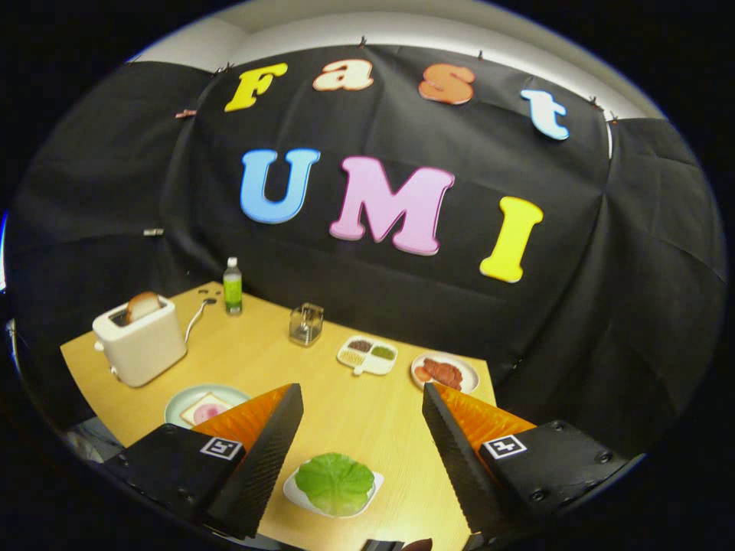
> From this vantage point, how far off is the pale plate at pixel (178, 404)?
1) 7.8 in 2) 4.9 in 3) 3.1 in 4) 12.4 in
4) 12.4 in
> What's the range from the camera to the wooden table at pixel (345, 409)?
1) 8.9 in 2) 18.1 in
2) 18.1 in
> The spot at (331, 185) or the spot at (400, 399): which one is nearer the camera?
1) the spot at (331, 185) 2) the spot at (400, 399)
2) the spot at (400, 399)
